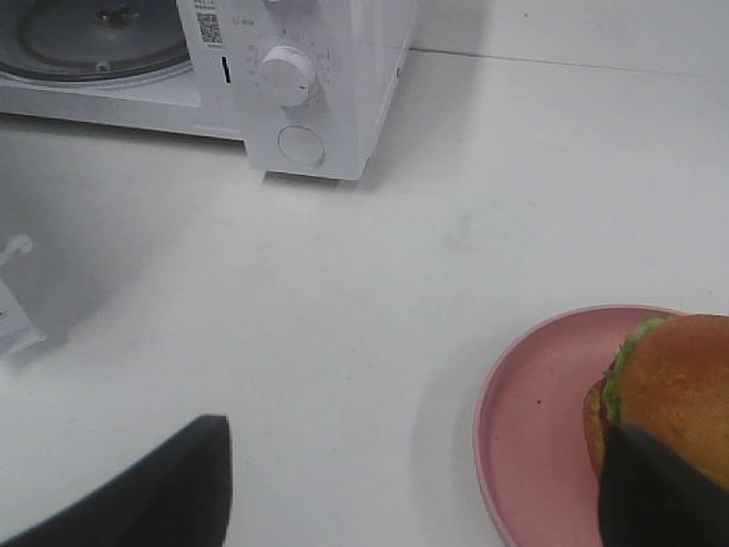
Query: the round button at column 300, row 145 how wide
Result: approx. 1.4 in
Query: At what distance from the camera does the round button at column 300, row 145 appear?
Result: approx. 20.0 in
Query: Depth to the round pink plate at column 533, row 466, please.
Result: approx. 14.7 in
